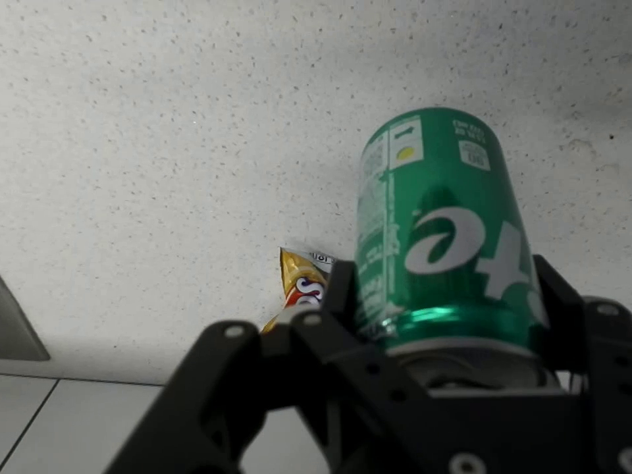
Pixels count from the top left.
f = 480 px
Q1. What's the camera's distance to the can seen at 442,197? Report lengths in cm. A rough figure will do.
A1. 15 centimetres.

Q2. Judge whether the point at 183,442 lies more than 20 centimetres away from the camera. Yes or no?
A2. No.

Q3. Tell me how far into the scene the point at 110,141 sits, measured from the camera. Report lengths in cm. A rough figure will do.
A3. 38 centimetres.

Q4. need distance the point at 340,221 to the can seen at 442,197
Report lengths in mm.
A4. 255 millimetres.

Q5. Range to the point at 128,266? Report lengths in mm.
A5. 473 millimetres.

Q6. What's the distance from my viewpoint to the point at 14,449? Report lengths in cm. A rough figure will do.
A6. 55 centimetres.

